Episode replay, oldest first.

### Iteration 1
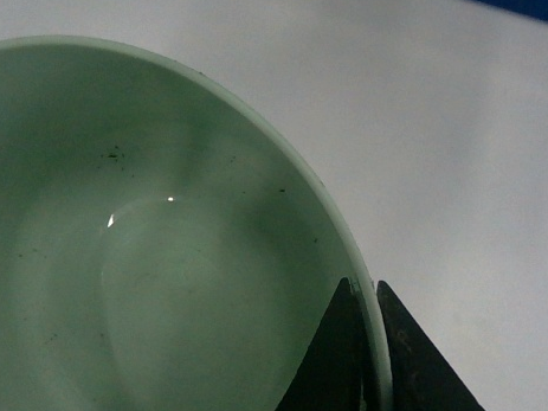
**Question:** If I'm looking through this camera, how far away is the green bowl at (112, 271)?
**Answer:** Around 5.4 in

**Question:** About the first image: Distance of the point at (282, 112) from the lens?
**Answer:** Around 9.9 in


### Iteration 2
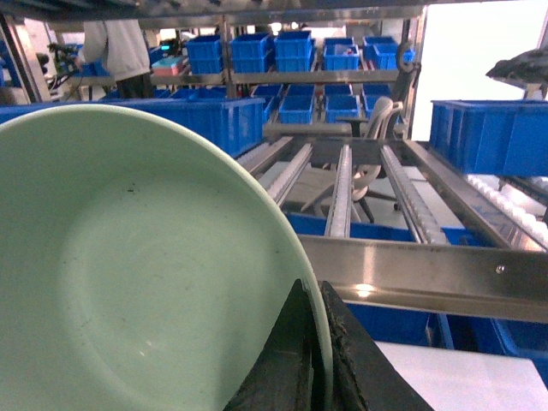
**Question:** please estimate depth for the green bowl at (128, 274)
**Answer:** Around 5.0 in

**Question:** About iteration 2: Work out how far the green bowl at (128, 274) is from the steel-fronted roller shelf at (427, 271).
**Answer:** Around 17.2 in


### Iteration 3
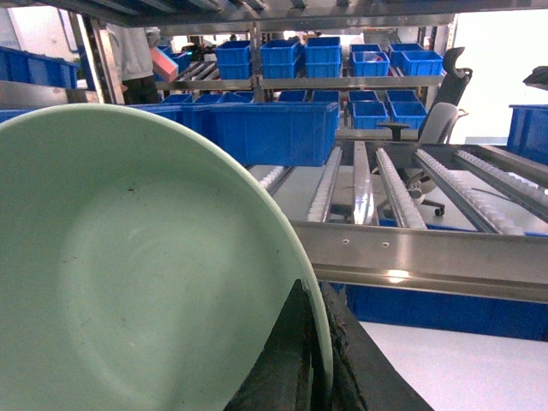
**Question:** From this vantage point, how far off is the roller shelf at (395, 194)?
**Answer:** Around 30.8 in

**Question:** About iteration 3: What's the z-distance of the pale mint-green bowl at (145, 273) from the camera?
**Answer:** Around 5.1 in

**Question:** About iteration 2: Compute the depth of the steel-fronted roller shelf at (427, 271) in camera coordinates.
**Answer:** Around 18.7 in


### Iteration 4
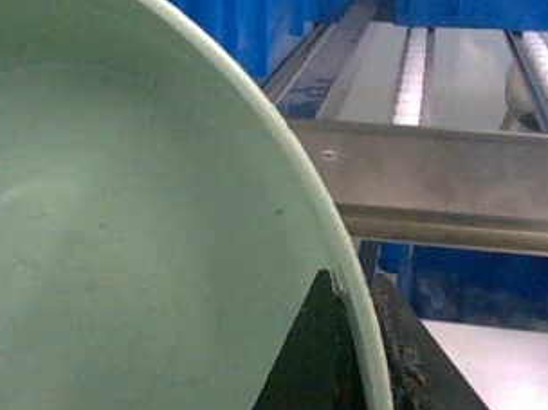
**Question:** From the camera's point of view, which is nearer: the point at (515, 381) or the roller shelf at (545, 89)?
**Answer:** The point at (515, 381)

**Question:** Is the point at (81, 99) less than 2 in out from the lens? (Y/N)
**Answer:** N

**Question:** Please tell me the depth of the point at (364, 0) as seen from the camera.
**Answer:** Around 41.8 in


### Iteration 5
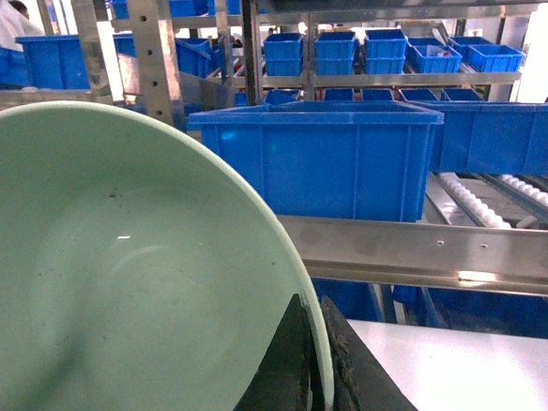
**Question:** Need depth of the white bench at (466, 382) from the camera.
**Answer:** Around 20.1 in


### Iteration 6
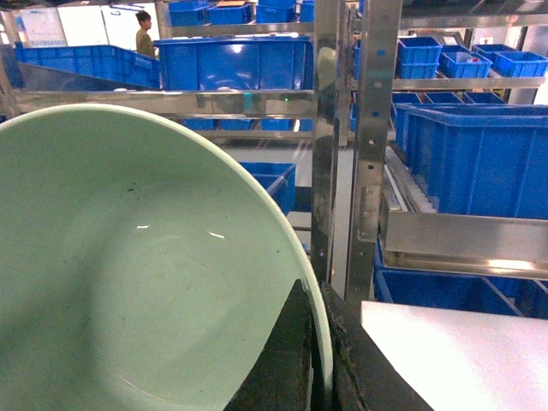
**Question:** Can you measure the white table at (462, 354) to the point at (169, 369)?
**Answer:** Around 22.1 in

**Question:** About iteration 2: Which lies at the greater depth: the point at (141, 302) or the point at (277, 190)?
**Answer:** The point at (277, 190)

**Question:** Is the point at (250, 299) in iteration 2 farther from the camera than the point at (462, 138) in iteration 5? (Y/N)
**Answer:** N

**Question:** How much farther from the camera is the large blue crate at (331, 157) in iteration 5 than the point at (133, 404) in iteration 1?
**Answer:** 15.9 in

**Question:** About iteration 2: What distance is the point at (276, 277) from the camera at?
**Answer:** Around 4.1 in

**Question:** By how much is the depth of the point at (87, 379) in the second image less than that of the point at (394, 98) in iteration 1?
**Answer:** 5.0 in

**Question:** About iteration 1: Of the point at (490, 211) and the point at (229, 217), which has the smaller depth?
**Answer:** The point at (229, 217)

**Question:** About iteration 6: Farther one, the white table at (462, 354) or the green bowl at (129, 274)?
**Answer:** The white table

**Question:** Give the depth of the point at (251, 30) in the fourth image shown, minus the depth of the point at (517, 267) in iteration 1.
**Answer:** 16.6 in

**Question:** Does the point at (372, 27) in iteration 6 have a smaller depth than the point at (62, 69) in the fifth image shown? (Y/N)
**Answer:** Y

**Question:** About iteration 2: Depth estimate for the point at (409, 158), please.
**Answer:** Around 43.7 in

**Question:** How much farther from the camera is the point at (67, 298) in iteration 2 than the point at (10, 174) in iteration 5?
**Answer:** 1.1 in

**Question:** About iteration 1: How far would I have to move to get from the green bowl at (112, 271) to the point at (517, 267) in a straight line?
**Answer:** Around 7.0 in

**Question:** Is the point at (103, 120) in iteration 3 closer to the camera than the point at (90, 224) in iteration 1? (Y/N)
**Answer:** Y

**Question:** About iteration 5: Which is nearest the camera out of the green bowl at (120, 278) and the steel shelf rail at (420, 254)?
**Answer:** The green bowl

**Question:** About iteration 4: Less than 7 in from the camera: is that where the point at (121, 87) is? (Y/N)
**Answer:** Y

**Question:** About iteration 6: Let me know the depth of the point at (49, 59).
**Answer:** Around 43.5 in

